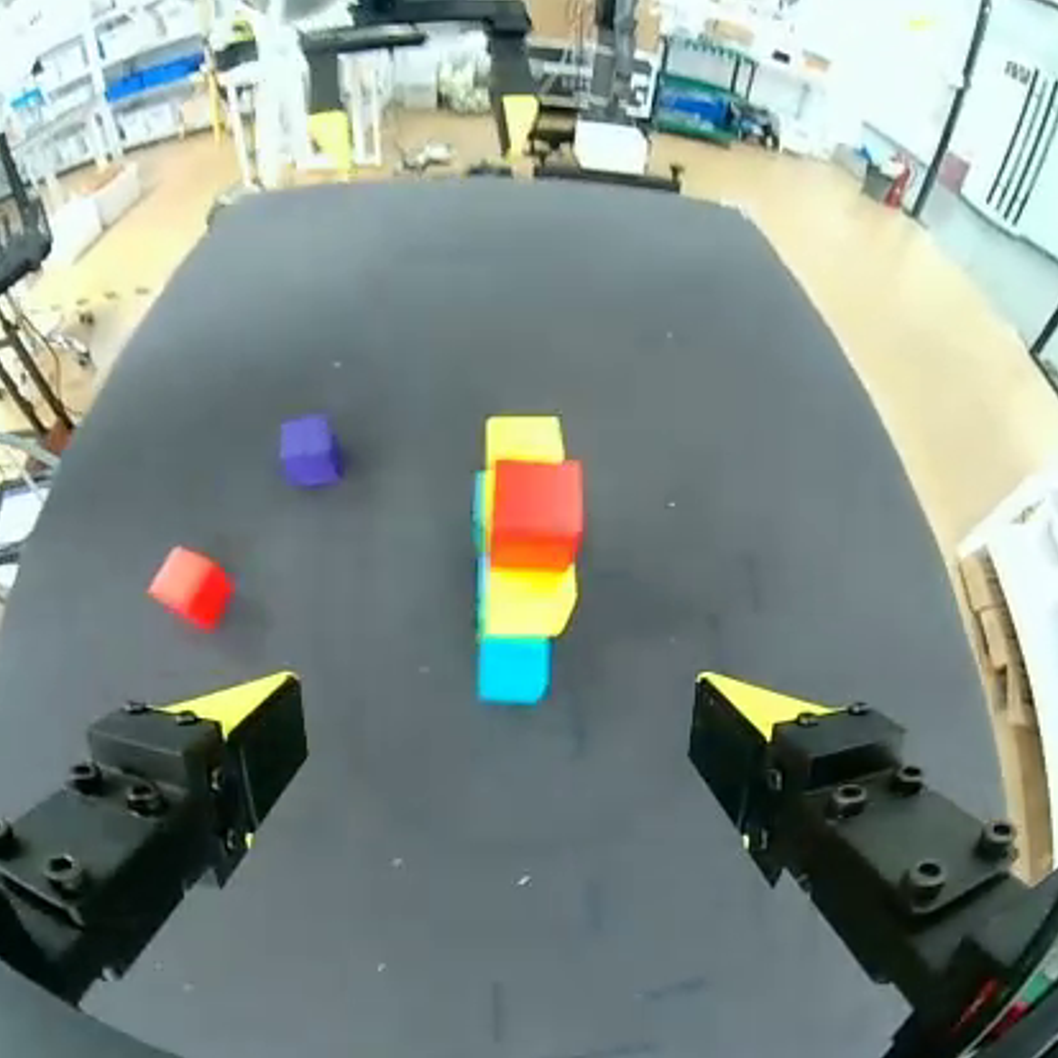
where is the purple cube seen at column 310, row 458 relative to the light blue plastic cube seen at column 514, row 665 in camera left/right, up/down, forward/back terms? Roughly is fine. Left: 12 cm, then up: 10 cm, then forward: 7 cm.
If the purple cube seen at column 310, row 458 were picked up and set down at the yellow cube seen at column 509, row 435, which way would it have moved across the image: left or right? Right.
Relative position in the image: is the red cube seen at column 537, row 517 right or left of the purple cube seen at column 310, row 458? Right.
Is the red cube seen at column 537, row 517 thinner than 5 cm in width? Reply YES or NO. YES.
